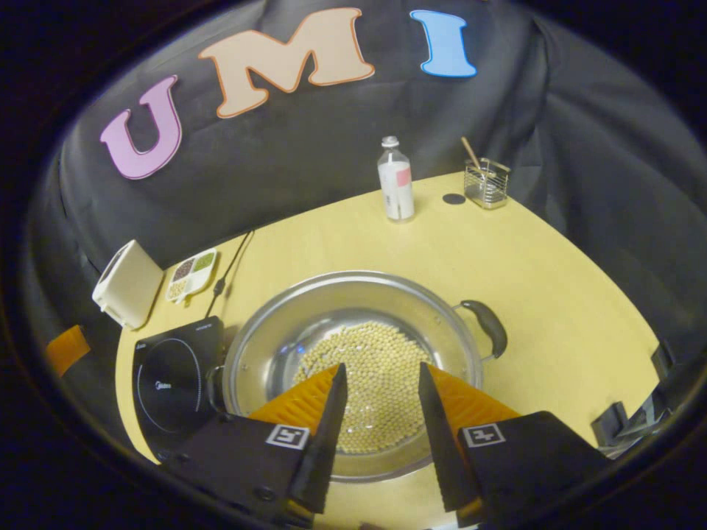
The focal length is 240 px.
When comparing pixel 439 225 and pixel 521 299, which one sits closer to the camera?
pixel 521 299

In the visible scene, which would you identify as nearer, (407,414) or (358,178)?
(407,414)

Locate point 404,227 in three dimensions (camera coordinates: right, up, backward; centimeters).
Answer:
(9.8, 8.4, -44.3)

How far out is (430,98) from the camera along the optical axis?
0.398 meters

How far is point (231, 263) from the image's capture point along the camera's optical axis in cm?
47.3

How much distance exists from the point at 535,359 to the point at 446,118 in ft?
1.958

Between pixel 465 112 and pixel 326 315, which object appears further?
pixel 465 112

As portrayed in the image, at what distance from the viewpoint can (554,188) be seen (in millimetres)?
553

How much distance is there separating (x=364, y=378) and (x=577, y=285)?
14.48 inches

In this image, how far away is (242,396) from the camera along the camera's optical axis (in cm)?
20.2

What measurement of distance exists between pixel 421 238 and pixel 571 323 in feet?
0.998

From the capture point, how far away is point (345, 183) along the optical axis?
21.28 inches

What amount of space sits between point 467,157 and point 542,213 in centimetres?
42.2

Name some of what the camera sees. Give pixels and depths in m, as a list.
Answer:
- pot (353,368): 0.253 m

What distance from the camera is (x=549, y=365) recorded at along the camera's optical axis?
0.189 m

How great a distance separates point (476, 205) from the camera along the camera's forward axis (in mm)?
449

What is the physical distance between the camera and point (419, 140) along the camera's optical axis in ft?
1.587

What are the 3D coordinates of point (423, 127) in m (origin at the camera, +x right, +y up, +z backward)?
(0.154, 0.376, -0.457)
